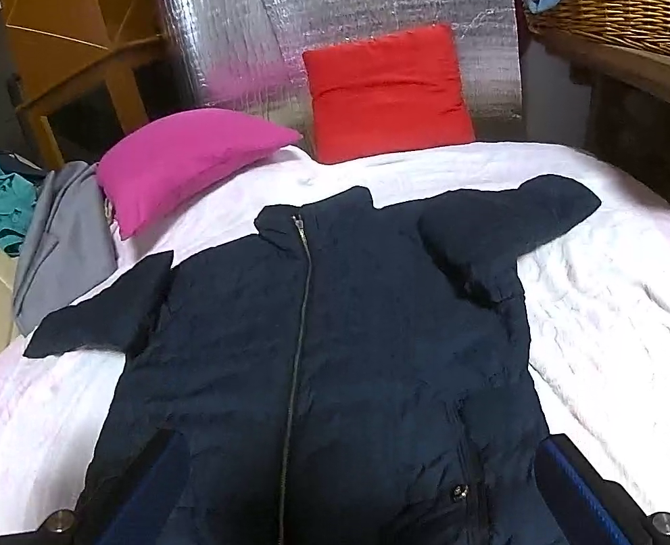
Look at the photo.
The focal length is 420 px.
Query: If I'm looking through this camera, how far away is pixel [560, 342], in centimeters? Leave out the unit.
Result: 38.4
Query: distance camera pixel [44, 247]
[centimeters] Leave out the unit.
Result: 75.2
Query: Depth reading at pixel [376, 496], in centimeters? Leave out the unit.
Result: 29.3
Query: Which is nearer to the camera, would you say: pixel [206, 194] or pixel [466, 516]?
Result: pixel [466, 516]
Query: Is the camera closer to pixel [585, 225] than to pixel [476, 125]? Reply YES or NO.
Result: YES
Query: how far pixel [376, 496] from pixel [44, 247]
[centimeters] Leave out the unit.
Result: 84.9
Query: need distance pixel [476, 125] to pixel [466, 516]
[centimeters] Leave out the unit.
Result: 112.6
